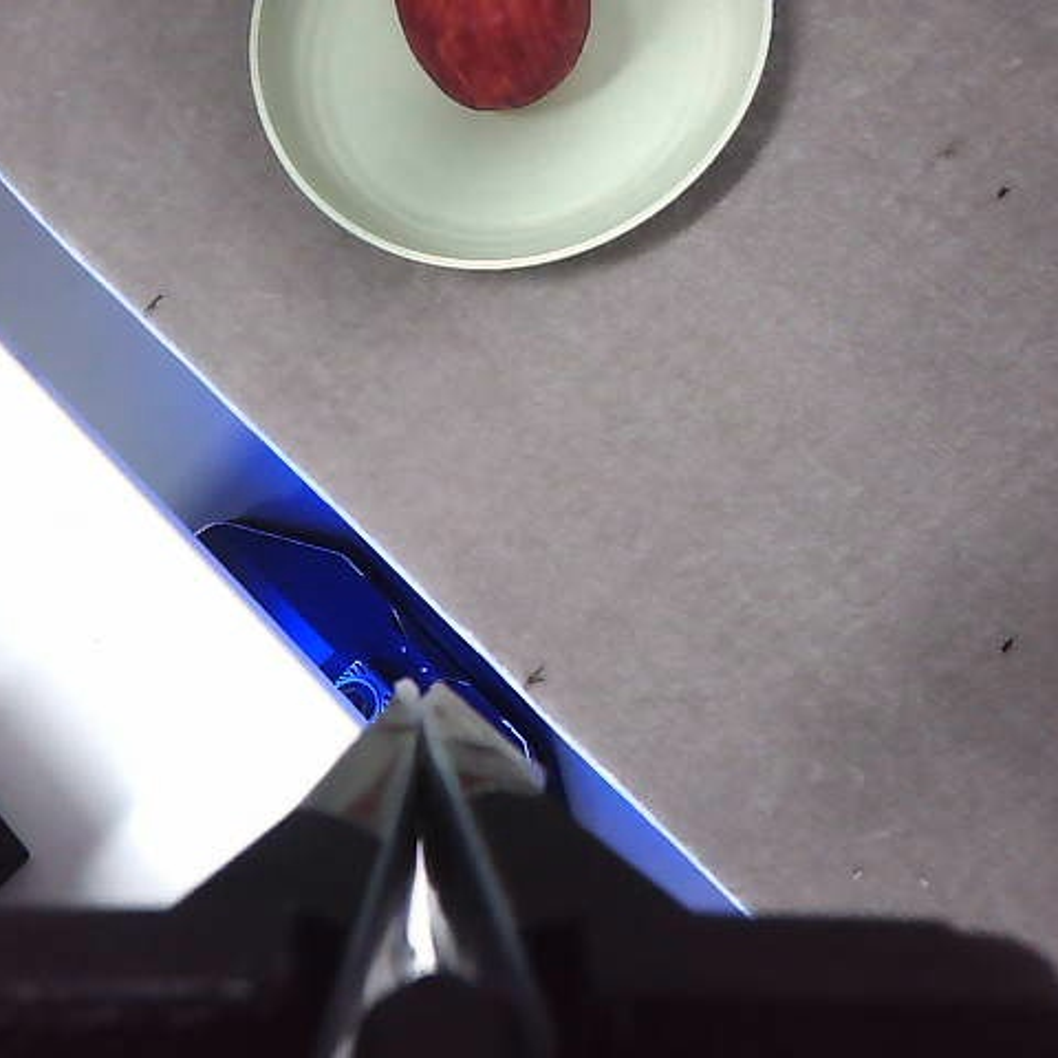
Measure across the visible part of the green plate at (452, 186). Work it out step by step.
Real size ≈ 17.7 cm
Opposite edges: (267, 134), (730, 134)
Apparent size = 730 - 267 = 463 px
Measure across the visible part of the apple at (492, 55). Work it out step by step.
Real size ≈ 6.0 cm
Opposite edges: (415, 55), (578, 55)
Apparent size = 578 - 415 = 163 px
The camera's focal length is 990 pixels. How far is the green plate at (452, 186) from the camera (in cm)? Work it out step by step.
Depth = focal length · real size / apparent size = 990 · 17.7 / 463 = 37.8 cm
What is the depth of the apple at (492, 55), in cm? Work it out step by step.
Depth = focal length · real size / apparent size = 990 · 6.0 / 163 = 36.4 cm
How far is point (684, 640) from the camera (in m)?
0.36
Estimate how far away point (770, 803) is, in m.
0.35
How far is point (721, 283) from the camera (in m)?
0.38
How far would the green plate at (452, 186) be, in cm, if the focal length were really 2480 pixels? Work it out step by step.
Depth = focal length · real size / apparent size = 2480 · 17.7 / 463 = 94.8 cm
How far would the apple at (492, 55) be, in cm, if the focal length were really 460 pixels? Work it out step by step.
Depth = focal length · real size / apparent size = 460 · 6.0 / 163 = 16.9 cm
